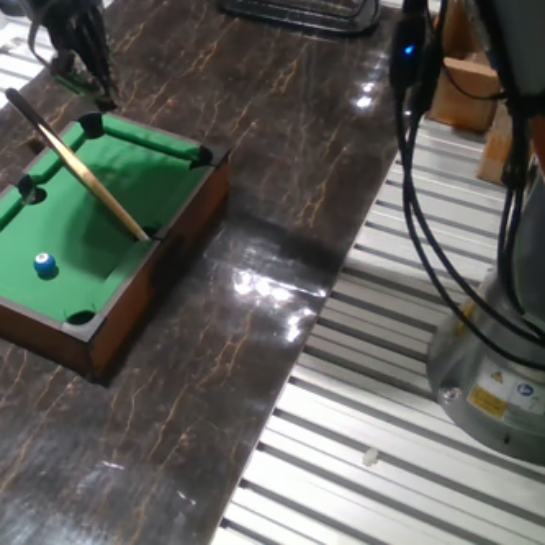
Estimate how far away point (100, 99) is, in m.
0.820
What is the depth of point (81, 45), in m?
0.767
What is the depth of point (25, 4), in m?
0.725
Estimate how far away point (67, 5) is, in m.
0.723
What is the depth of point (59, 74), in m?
0.748
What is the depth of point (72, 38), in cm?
75.1
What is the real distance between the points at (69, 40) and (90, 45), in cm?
3.5
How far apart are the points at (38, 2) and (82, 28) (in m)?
0.054
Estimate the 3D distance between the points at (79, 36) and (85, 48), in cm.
1.4
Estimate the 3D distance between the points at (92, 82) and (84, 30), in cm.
5.3
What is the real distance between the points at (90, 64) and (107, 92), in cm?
4.3
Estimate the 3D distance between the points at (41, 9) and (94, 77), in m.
0.093
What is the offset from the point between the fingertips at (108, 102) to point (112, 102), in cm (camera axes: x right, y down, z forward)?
0.6, 0.3, -1.6
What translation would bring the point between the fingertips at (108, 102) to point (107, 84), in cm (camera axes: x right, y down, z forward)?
0.0, -1.8, -1.2
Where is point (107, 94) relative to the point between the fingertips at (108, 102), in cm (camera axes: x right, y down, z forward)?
0.1, -0.4, -2.4
